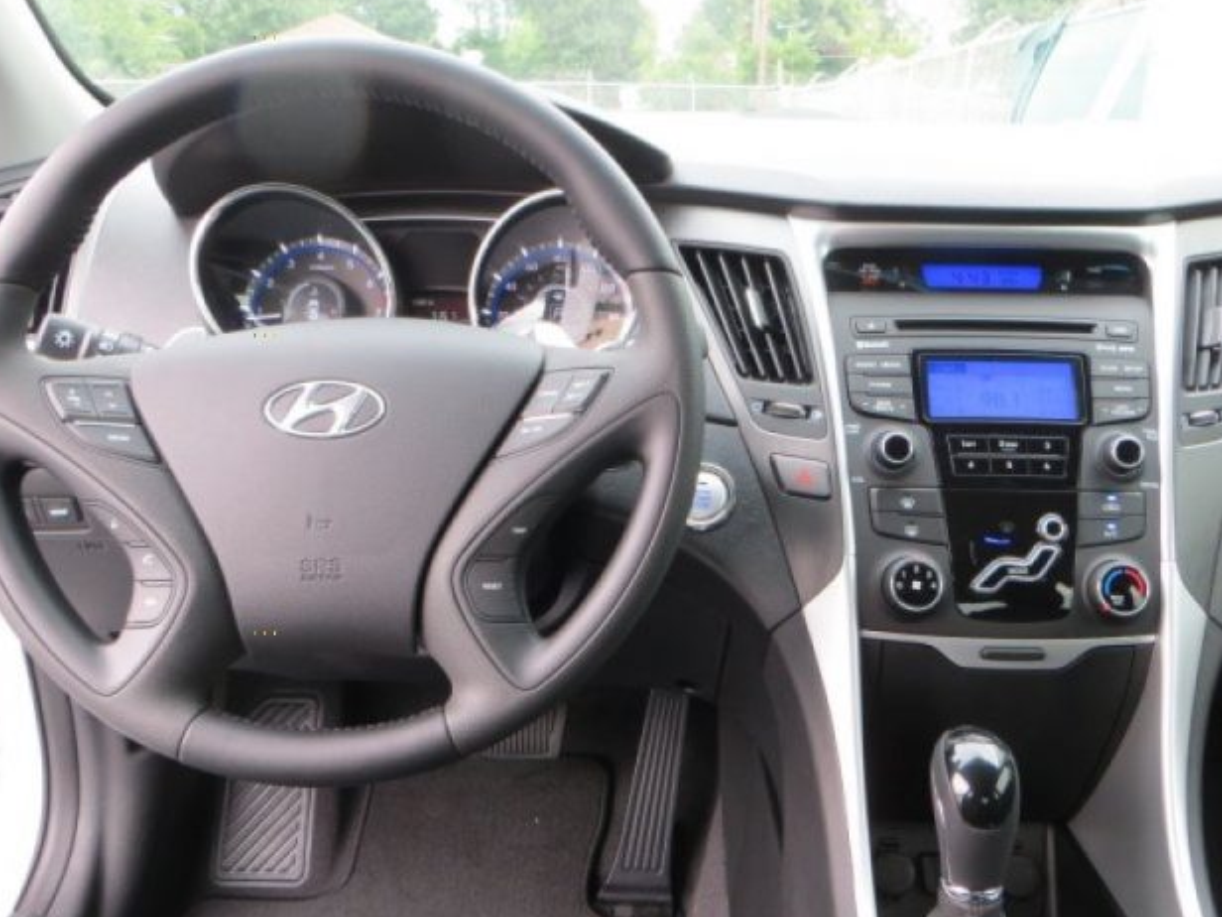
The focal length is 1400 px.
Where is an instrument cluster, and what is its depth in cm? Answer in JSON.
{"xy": [405, 268], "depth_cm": 99.9}
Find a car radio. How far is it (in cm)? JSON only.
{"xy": [1000, 453], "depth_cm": 94.4}
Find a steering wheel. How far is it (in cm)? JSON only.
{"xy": [324, 451], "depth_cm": 75.5}
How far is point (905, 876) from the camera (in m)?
1.06
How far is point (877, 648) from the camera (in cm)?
95.4
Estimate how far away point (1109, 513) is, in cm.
94.7
